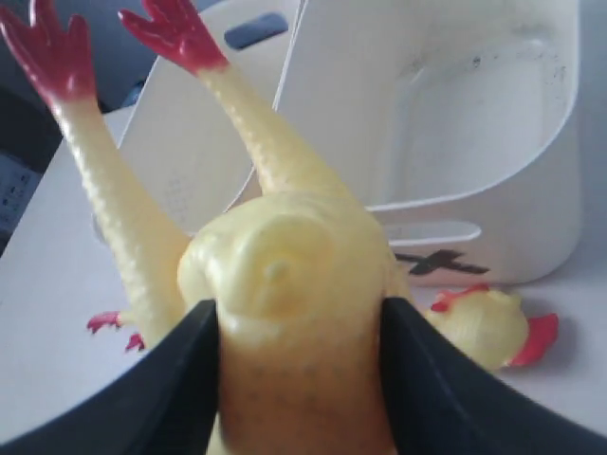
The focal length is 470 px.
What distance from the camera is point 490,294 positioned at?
1.010 feet

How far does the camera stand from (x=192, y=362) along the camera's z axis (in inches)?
3.45

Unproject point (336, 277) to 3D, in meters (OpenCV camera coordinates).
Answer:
(0.008, 0.015, 0.101)

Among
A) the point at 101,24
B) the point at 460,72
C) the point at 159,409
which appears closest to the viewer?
the point at 159,409

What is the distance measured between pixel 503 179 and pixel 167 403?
0.177 metres

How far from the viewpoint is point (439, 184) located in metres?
0.390

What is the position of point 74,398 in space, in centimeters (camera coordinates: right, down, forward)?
(-25.6, 21.5, 53.2)

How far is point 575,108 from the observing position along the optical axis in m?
0.208

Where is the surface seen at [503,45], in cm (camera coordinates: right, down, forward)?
(17.8, -14.4, 41.5)

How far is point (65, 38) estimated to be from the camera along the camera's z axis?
0.163 metres

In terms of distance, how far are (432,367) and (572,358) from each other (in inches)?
10.09

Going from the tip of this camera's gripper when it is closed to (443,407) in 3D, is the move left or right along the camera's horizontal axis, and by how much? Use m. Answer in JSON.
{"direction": "right", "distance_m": 0.022}

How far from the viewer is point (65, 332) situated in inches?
23.75

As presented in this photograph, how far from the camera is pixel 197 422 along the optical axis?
0.298 ft

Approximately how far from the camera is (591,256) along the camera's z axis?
0.306 metres

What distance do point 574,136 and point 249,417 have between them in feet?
0.689

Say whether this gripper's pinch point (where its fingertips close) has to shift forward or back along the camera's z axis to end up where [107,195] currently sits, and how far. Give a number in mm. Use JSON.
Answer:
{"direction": "forward", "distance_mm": 31}

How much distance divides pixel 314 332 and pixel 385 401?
0.092 ft

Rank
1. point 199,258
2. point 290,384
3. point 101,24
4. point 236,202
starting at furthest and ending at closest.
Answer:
point 101,24 > point 236,202 > point 199,258 > point 290,384

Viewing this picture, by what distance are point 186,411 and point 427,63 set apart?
43.3 cm

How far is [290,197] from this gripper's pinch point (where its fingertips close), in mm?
35

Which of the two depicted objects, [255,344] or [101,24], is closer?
[255,344]

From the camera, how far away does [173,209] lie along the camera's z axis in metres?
0.456

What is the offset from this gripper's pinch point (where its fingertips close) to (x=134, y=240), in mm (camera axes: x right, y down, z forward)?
(-51, -22, 26)

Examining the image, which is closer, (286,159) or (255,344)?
(255,344)

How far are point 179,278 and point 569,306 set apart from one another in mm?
271

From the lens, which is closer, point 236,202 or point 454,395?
point 454,395
